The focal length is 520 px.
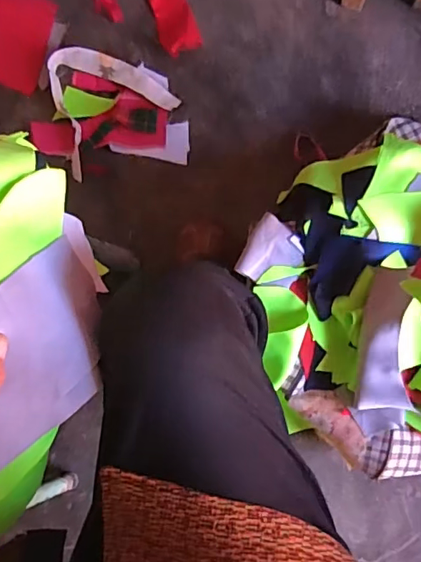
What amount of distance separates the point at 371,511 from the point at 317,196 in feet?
1.50

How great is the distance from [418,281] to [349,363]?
0.24 m

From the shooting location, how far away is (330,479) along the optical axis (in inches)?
29.31

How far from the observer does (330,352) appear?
0.70 meters

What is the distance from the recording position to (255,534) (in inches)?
12.17

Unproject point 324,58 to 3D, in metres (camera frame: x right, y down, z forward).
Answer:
(0.169, -0.327, 0.809)

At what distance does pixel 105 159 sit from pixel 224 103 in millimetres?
198

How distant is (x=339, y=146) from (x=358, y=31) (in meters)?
0.17

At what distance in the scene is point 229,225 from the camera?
0.77m

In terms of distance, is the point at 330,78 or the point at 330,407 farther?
the point at 330,78

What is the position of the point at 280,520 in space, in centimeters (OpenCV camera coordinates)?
(4.4, 15.1, 31.4)

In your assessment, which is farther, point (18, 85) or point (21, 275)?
point (18, 85)

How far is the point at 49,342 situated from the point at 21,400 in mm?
41

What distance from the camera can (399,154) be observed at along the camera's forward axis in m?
0.70

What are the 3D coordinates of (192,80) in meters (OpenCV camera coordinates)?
(-0.027, -0.299, 0.818)

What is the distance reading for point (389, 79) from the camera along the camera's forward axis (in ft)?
2.66

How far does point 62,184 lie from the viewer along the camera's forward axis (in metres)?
0.40

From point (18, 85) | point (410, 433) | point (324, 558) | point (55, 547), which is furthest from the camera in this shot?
point (18, 85)

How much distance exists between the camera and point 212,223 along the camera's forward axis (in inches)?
30.31

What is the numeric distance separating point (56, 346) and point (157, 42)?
0.62m

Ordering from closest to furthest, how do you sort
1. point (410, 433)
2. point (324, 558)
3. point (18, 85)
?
point (324, 558), point (410, 433), point (18, 85)

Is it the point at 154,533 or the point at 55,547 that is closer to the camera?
the point at 154,533

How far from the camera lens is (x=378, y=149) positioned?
71.3cm
